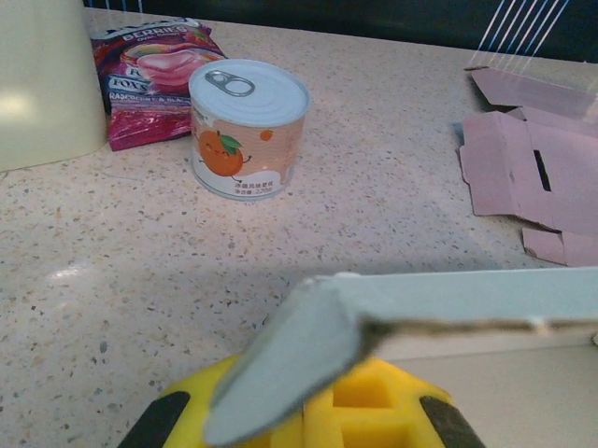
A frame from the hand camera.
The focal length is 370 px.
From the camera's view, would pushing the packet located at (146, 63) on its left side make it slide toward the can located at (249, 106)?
Yes.
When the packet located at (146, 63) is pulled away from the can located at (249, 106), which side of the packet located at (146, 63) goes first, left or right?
Left.
